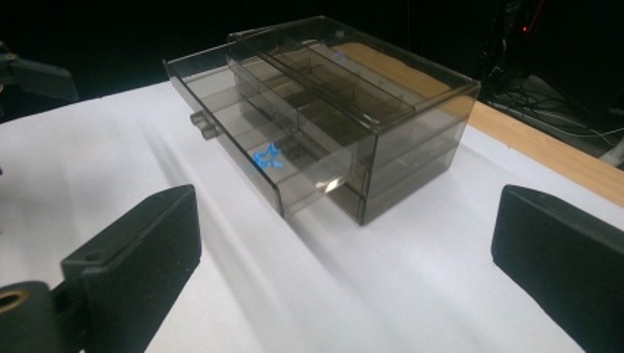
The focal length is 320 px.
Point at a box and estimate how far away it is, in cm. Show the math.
Position in the image: (267, 96)
Opposite edges: (172, 60), (439, 173)
Apparent span = √((439 - 172)² + (173 - 60)²) = 290 px
Actual span ≈ 30.0 cm
Depth = focal length × actual span / apparent span = 320 × 30.0 / 290 = 33.1 cm
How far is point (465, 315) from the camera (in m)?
0.23
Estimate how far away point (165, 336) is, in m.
0.22
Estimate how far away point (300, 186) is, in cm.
20.9
